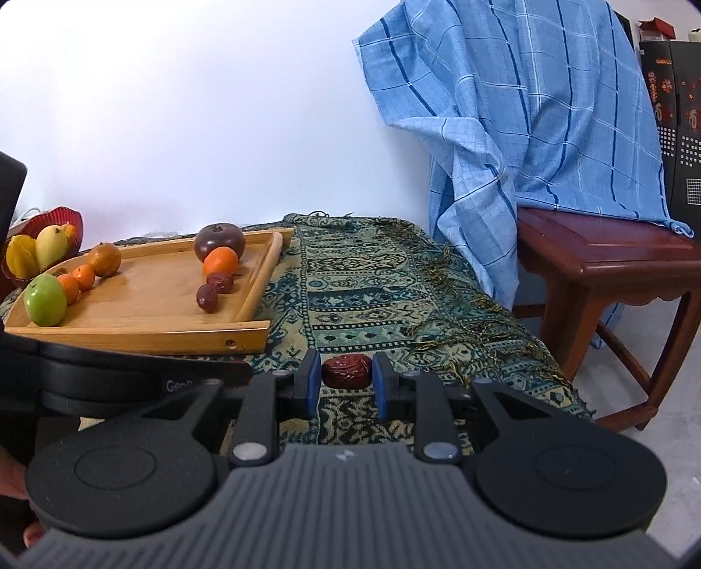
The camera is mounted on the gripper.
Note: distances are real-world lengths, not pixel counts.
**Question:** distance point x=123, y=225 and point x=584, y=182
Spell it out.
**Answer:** Forty-three inches

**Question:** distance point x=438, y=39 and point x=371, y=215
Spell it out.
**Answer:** Sixteen inches

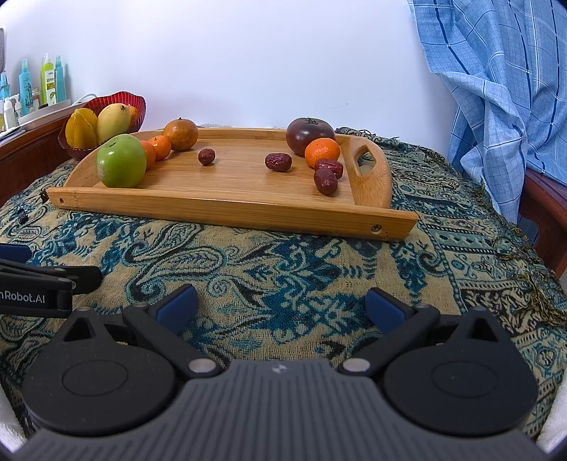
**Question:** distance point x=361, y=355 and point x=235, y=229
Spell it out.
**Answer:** Six inches

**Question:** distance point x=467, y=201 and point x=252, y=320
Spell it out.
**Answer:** Twelve inches

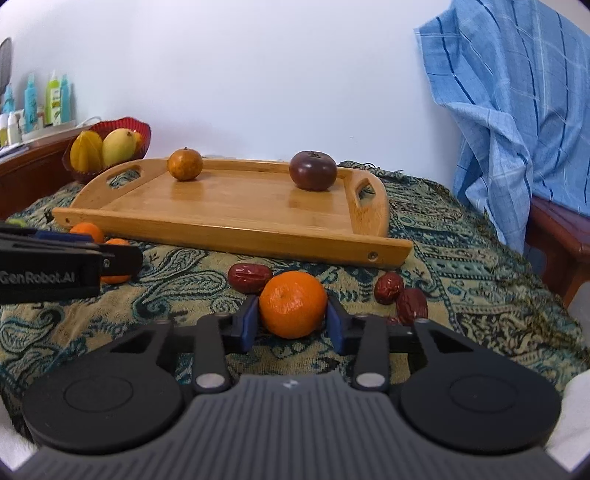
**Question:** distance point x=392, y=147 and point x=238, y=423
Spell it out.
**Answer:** Twenty-eight inches

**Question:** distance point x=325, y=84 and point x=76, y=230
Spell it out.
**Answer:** Twenty-four inches

